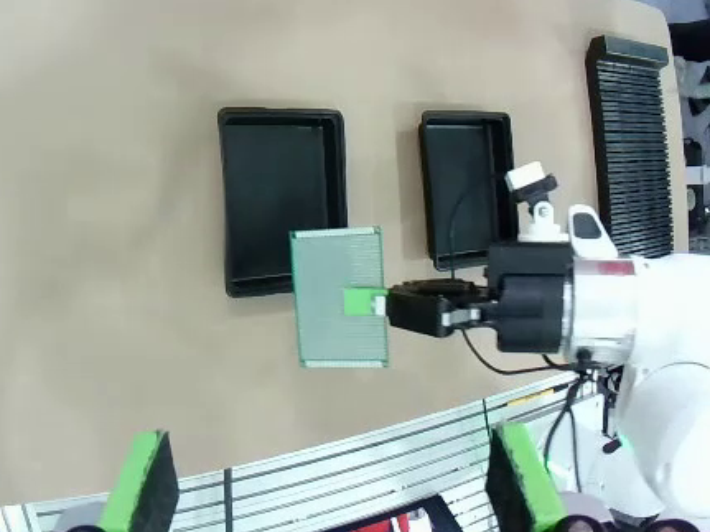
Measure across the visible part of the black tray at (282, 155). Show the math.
Actual size ≈ 19.1 cm
Edges: (280, 108), (287, 291)
Apparent size = sqrt((287 - 280)^2 + (291 - 108)^2) = 183 px
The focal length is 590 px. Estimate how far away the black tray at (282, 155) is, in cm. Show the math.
Distance = focal length * actual size / apparent size = 590 * 19.1 / 183 = 61.6 cm
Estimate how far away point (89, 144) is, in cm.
54.5
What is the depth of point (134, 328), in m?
0.576
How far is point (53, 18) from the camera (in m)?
0.517
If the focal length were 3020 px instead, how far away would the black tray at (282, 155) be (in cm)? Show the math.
Distance = focal length * actual size / apparent size = 3020 * 19.1 / 183 = 315.2 cm
